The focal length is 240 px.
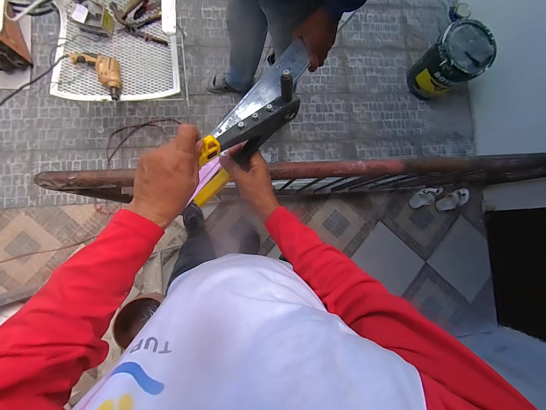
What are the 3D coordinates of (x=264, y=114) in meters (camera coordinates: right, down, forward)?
(-0.013, -0.137, 0.368)

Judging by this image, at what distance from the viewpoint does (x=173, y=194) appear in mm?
316

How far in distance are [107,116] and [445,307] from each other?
242.7 cm

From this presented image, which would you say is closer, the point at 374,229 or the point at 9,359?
the point at 9,359

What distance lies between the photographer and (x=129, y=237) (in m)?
0.301

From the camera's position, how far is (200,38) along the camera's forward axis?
4.975 ft

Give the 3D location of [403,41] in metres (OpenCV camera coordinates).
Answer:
(0.893, -1.117, 1.659)

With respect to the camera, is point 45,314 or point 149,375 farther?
point 45,314

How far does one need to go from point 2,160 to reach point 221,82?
131.9 centimetres

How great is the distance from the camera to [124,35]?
3.710 ft

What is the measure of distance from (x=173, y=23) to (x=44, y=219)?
1.285m

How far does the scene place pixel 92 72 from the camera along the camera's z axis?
108.7 centimetres

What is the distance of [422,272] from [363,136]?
3.242ft

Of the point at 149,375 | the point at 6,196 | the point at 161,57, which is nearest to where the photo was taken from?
the point at 149,375

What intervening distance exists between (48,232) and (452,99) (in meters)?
2.665

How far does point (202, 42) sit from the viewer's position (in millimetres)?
1520

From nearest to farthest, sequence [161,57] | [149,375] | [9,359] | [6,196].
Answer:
[149,375]
[9,359]
[161,57]
[6,196]

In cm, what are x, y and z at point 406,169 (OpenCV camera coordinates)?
(42.4, -11.3, 77.0)

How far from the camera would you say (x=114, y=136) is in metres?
1.412

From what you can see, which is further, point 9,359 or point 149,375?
point 9,359

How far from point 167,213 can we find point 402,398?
30.4 centimetres

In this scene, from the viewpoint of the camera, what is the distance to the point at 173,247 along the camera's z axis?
1.319m

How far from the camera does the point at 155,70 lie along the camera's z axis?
114.6cm
